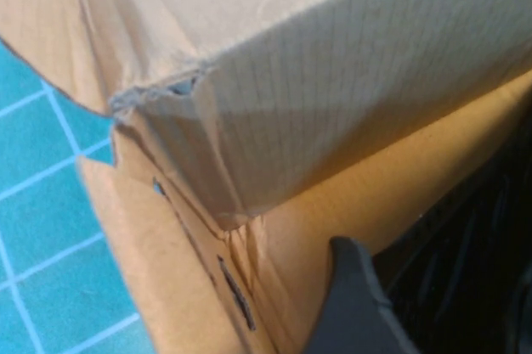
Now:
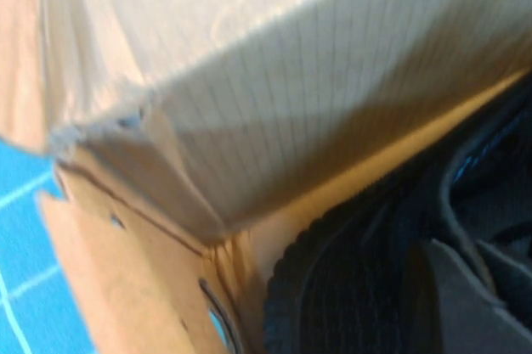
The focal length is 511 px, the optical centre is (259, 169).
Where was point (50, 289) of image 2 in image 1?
[56, 274]
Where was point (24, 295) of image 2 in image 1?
[30, 279]
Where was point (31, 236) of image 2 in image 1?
[38, 223]
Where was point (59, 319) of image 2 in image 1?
[64, 302]
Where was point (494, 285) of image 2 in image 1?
on the gripper
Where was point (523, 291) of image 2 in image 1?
on the gripper
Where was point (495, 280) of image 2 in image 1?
on the gripper
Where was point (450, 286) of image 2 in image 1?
on the gripper
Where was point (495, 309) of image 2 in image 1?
on the gripper
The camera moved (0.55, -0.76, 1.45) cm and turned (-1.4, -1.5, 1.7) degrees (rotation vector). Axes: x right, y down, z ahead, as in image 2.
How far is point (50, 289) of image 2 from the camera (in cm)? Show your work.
In image 1: (56, 274)
Lens distortion: small
Corrected for the turn = (56, 274) rotated by (1.4, 1.5, -1.7) degrees = (75, 266)
Shift in x = 75 − 50 = 25 px
Pixels from centre = 75 − 259 = -184 px
Depth = (focal length × move right − pixels from centre × move ahead) / shift = (511 × 0.55 − (-184) × 1.45) / 25 = (281.05 − (-266.8)) / 25 = 547.85 / 25 = 21.9 cm
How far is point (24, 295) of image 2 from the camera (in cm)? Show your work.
In image 1: (30, 279)
Lens distortion: small
Corrected for the turn = (30, 279) rotated by (1.4, 1.5, -1.7) degrees = (50, 271)
Shift in x = 50 − 24 = 26 px
Pixels from centre = 50 − 259 = -209 px
Depth = (focal length × move right − pixels from centre × move ahead) / shift = (511 × 0.55 − (-209) × 1.45) / 26 = (281.05 − (-303.05)) / 26 = 584.1 / 26 = 22.5 cm
